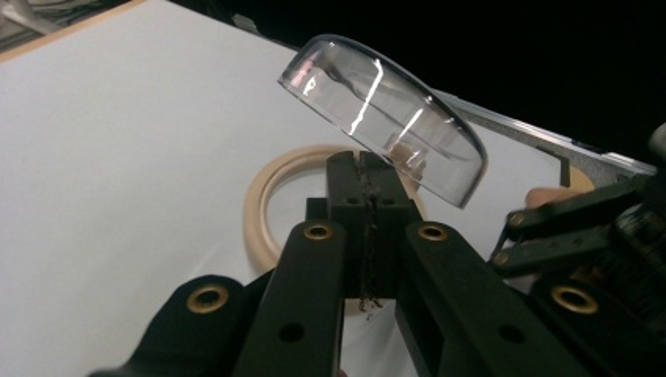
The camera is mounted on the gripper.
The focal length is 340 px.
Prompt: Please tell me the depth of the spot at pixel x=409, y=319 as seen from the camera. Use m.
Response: I'd say 0.08 m.

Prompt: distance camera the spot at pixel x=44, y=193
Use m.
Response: I'd say 0.24 m.

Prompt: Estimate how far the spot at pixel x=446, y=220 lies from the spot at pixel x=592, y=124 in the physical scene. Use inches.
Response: About 45 in, straight-line.

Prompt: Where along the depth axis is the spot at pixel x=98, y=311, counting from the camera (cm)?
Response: 19 cm from the camera.

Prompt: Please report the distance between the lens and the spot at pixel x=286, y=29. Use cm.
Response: 128 cm from the camera.

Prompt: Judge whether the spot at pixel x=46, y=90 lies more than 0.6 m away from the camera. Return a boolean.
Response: False

